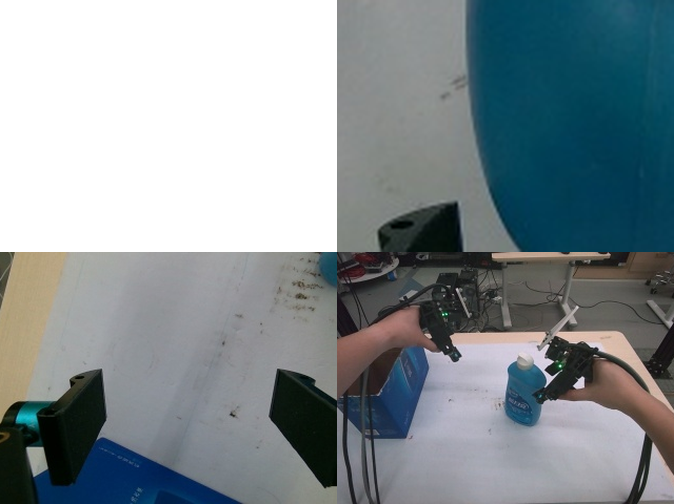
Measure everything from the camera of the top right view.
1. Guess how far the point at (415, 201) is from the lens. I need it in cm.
roughly 24.2 cm
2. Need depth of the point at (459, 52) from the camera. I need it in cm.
roughly 26.1 cm
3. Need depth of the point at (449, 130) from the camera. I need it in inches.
roughly 9.8 in
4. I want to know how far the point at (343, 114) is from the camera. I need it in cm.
roughly 26.2 cm
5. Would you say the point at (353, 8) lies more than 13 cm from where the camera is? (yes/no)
yes
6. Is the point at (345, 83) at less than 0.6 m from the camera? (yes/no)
yes
